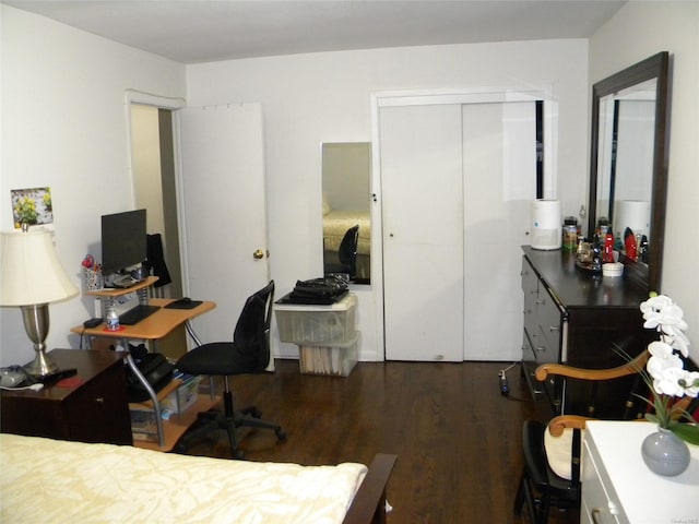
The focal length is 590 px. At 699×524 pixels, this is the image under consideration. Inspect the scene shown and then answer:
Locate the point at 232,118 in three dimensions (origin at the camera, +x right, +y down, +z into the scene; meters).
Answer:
(-0.89, -1.09, 4.52)

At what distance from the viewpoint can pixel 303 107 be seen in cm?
462

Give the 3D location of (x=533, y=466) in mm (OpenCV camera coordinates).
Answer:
(721, 802, 2326)

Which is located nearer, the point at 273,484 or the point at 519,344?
the point at 273,484

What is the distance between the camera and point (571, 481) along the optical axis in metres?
2.22

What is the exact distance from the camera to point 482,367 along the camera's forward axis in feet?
15.0

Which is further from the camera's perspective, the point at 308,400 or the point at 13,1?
the point at 308,400

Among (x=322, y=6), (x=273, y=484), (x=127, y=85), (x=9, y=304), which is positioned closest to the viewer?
(x=273, y=484)

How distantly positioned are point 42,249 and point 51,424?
2.49 ft

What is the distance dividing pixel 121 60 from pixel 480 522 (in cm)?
346

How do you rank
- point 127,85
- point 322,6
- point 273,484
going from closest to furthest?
point 273,484, point 322,6, point 127,85

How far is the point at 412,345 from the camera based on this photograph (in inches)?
186

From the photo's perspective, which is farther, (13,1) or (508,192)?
(508,192)

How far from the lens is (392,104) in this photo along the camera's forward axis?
4488 millimetres

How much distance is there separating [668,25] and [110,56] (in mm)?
3158

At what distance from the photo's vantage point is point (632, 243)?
3.14m

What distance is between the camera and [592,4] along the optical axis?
329 centimetres

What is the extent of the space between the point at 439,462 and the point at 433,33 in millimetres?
2692

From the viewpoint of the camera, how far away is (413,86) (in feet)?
14.6

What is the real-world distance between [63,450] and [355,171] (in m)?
3.03

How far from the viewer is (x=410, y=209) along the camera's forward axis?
4.57 meters

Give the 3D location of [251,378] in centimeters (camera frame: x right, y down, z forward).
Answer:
(-74, 88, 448)

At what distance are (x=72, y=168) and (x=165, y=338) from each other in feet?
6.62
